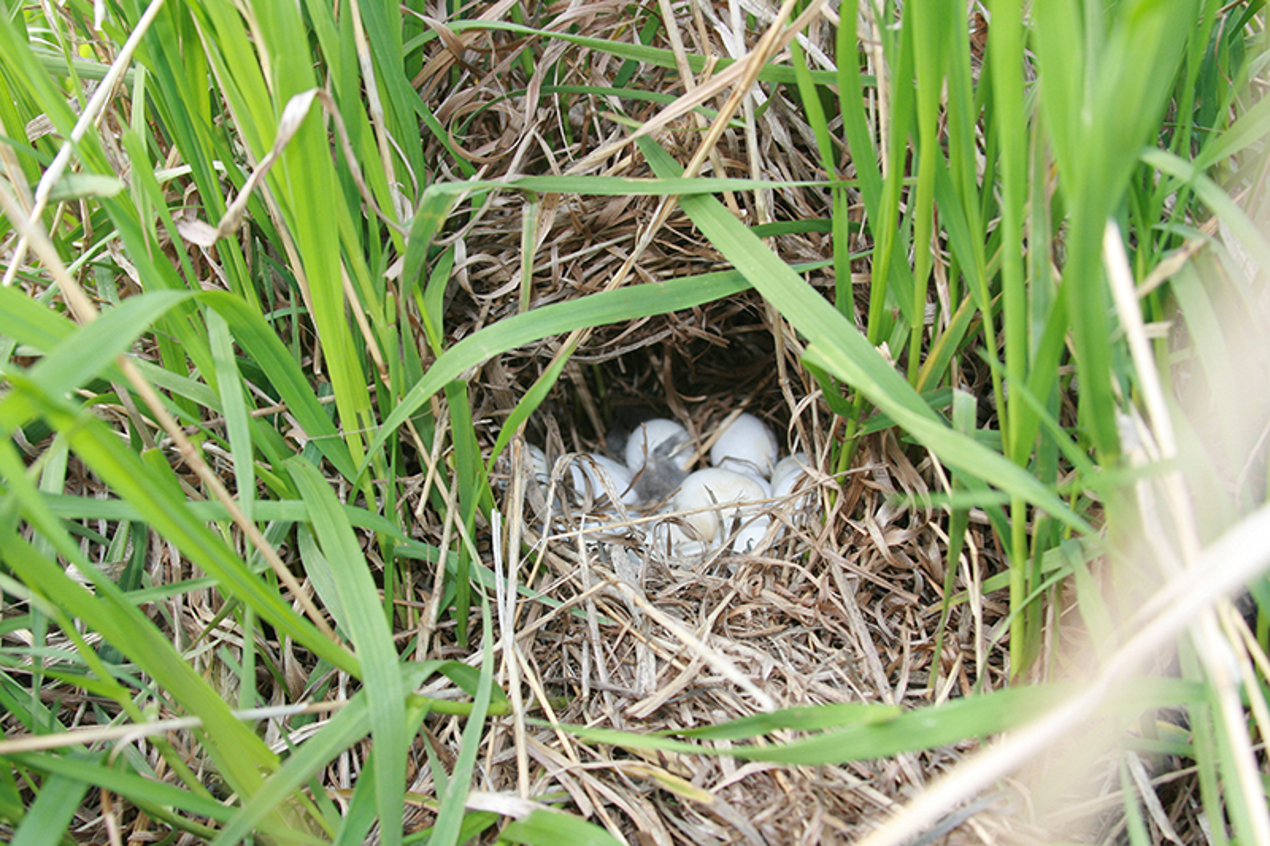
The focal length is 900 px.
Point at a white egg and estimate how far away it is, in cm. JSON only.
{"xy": [716, 499], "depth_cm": 47.9}
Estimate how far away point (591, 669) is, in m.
0.360
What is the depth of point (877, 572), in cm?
37.8
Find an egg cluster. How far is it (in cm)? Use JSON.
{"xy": [699, 491], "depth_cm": 49.0}
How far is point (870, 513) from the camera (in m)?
0.380
